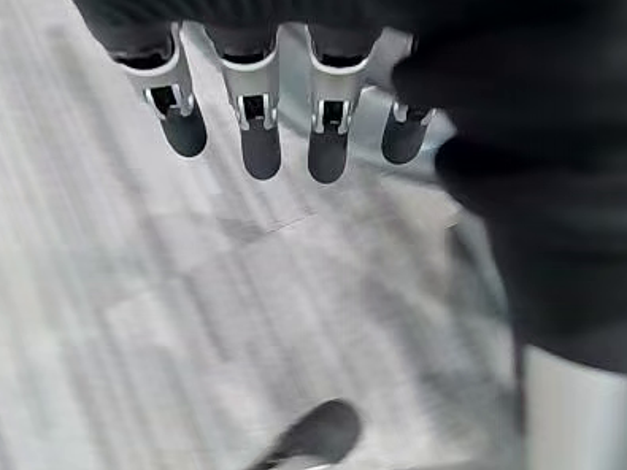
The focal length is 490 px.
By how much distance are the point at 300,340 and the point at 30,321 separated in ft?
1.103

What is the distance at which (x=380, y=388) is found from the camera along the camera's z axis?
1.967 feet

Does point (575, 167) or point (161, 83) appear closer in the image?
point (575, 167)

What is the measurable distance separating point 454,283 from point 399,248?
8.4cm

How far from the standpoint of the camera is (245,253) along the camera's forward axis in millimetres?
655

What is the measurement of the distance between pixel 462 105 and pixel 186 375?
0.592 metres

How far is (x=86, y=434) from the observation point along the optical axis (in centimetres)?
57.0

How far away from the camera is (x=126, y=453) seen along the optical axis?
1.860ft

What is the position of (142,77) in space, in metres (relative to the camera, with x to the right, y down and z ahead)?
(-0.044, -0.040, 0.127)

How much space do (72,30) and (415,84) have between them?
0.836m

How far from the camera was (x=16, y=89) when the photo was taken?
719mm

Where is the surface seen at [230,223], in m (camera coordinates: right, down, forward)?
(-0.112, -0.016, 0.668)

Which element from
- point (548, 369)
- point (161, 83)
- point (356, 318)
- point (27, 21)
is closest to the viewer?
point (548, 369)

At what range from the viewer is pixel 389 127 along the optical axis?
16.3cm

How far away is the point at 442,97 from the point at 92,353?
0.627 meters

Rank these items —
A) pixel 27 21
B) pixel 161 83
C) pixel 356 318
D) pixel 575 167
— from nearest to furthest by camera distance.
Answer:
pixel 575 167, pixel 161 83, pixel 356 318, pixel 27 21

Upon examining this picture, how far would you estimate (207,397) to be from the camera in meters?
0.593

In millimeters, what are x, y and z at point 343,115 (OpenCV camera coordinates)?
(9, -37, 154)

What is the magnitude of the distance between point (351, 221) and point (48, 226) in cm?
40.3

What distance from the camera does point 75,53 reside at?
746 millimetres

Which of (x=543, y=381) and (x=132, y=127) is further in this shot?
(x=132, y=127)

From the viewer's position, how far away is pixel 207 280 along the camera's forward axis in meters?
0.640
